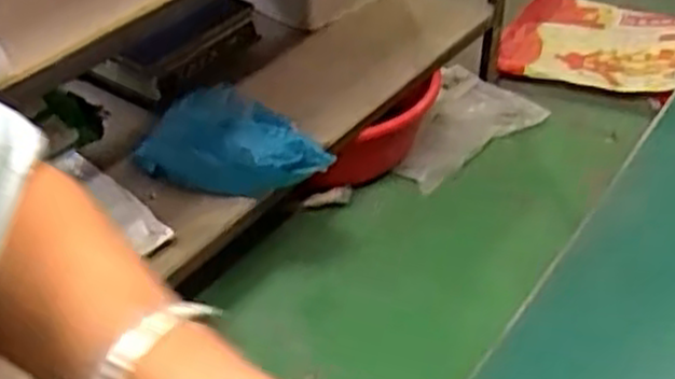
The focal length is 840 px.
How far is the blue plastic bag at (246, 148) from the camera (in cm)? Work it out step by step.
Edges: (134, 155), (334, 155)
Real span ≈ 30.2 cm
Span in the image = 334 − 134 = 200 px
Distance = focal length × real span ÷ span in the image = 840 × 30.2 ÷ 200 = 126.8 cm
